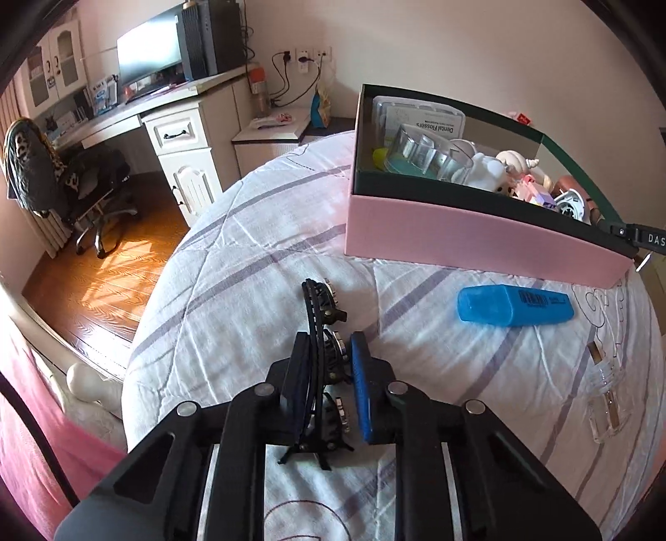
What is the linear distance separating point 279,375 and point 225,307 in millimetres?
60

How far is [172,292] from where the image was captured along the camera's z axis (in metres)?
0.138

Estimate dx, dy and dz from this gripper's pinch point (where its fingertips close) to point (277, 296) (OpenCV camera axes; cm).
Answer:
(-2.7, -2.3, 0.5)

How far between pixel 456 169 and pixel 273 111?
1.223 m

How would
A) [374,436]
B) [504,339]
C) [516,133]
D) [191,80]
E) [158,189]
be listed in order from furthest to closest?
[158,189] → [191,80] → [516,133] → [504,339] → [374,436]

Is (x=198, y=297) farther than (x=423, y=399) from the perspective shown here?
Yes

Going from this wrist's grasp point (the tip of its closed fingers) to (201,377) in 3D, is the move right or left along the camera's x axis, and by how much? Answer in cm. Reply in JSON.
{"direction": "left", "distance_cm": 6.1}

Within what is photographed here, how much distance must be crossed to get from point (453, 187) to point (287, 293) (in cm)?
10.3

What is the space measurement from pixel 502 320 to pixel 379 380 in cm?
8.6

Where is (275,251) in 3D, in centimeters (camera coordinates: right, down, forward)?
(-3.2, -1.4, 15.5)

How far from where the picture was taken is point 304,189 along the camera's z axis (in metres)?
0.195

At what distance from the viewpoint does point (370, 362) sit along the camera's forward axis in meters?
0.093

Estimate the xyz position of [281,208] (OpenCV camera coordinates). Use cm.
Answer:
(-3.4, -4.8, 18.0)

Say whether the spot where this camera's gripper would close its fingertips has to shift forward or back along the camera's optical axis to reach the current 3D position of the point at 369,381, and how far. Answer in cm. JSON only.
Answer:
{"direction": "back", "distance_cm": 4.8}

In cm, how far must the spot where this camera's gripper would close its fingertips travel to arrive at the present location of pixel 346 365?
2.3

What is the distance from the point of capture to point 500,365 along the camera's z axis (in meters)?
0.110

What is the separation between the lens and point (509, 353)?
11.3 centimetres

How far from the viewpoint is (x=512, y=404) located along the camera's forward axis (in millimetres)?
95

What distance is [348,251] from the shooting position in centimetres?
15.5

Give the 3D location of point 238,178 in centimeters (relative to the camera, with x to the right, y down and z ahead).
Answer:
(-40.7, -43.5, 106.2)

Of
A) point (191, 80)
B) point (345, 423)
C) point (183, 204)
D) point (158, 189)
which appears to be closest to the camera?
point (345, 423)

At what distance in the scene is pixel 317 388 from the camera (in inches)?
3.83

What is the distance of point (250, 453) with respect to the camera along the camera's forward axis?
51 mm

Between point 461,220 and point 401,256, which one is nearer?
point 461,220

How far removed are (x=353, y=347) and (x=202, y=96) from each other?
0.972m

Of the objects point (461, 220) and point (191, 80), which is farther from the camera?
point (191, 80)

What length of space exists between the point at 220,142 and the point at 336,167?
0.879m
